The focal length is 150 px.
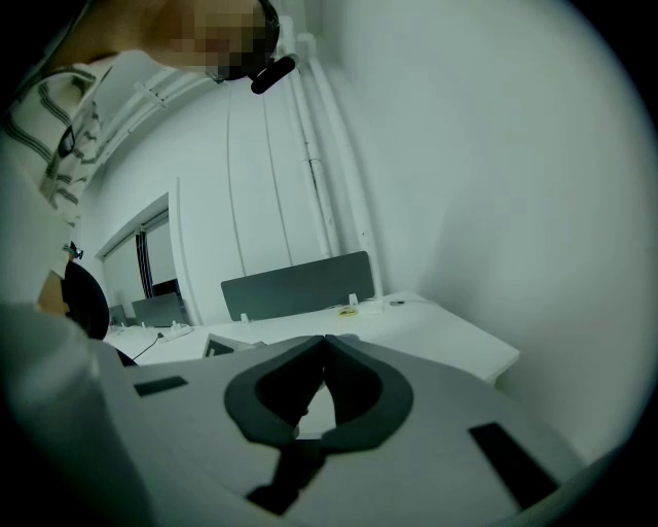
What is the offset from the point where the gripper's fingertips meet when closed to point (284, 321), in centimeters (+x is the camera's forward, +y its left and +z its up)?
(60.2, 20.0, -23.8)

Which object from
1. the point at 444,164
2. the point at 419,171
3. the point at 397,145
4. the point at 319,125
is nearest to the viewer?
the point at 444,164

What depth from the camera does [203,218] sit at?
846 mm

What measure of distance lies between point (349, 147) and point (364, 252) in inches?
23.25

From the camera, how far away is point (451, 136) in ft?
1.09

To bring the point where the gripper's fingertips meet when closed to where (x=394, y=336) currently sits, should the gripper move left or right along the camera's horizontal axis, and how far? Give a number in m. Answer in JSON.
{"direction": "right", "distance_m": 0.213}

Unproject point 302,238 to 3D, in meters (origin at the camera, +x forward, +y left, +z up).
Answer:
(0.856, 0.136, 0.129)

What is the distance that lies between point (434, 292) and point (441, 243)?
9.71 inches

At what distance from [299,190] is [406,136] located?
0.61 m

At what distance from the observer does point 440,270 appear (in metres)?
0.57

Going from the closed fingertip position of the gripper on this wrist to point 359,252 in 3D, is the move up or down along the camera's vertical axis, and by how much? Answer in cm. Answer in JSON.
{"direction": "up", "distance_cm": 9.4}

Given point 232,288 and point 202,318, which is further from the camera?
point 202,318

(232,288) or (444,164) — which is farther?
(232,288)

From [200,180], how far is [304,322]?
3.757 ft

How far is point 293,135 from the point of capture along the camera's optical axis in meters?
0.81

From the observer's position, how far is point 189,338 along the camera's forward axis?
2.137ft

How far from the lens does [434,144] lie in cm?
41.9

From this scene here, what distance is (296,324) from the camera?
0.66 metres

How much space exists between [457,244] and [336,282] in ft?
1.74

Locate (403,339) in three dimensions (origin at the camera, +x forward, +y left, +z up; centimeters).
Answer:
(40.2, -22.3, -22.8)

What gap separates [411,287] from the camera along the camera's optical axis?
2.756 ft

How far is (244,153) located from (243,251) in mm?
640

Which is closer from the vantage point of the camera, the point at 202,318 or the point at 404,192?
the point at 404,192

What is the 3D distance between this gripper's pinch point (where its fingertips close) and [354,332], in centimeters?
45.8

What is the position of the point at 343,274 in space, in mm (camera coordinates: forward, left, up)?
(740, -80, -62)

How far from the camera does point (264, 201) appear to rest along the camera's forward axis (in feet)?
2.77

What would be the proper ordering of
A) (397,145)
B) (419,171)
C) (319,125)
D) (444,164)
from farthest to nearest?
(319,125), (397,145), (419,171), (444,164)
